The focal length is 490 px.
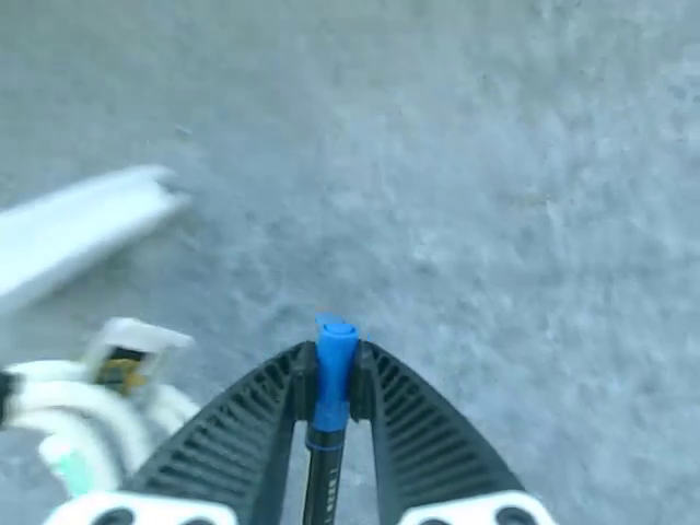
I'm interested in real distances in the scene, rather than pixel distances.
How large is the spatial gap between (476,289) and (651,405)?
0.212 ft

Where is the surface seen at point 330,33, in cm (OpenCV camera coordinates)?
(-1.3, -9.5, 20.6)

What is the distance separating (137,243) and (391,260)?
127 mm

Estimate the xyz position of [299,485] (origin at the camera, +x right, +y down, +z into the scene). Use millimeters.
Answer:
(-24, 87, 193)

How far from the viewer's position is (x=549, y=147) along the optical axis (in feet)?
0.56

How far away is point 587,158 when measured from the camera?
16.7 centimetres

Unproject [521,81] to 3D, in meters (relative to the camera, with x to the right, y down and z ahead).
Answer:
(0.057, -0.065, 0.177)

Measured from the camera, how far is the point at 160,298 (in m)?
0.23

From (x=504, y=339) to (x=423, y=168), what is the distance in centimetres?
6.9

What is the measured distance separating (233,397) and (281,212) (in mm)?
116

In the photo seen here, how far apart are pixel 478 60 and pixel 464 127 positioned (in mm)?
25

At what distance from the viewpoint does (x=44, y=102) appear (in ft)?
0.86

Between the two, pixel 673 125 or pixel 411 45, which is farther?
pixel 411 45

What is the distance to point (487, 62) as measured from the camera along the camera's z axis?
182mm

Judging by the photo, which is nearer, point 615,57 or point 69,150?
point 615,57

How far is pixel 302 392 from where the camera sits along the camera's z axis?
116 mm

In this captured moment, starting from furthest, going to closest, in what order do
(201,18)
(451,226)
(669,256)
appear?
(201,18) > (451,226) > (669,256)

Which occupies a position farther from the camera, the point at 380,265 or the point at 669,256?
the point at 380,265

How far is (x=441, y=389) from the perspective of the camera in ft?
0.58

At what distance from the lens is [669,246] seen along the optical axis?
0.16 metres

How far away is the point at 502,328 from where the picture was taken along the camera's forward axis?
17.2cm

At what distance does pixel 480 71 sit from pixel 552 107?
3.0 centimetres

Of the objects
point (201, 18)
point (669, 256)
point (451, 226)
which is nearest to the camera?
point (669, 256)
